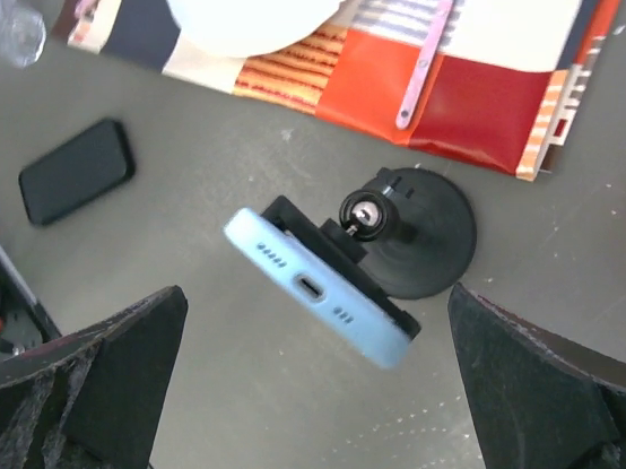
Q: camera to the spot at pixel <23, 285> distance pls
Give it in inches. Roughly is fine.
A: 21 in.
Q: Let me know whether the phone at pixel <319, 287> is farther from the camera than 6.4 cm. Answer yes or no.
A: Yes.
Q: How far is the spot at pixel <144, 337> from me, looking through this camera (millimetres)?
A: 115 mm.
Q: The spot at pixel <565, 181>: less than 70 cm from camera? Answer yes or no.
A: Yes.
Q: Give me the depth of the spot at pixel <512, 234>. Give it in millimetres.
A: 354 mm.
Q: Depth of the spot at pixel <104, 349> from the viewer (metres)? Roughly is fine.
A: 0.09 m.
